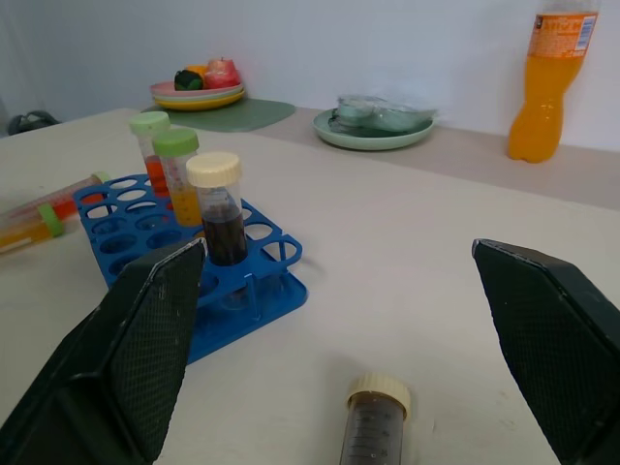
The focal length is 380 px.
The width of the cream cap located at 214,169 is 32 mm.
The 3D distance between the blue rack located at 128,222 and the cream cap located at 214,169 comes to 132 mm.
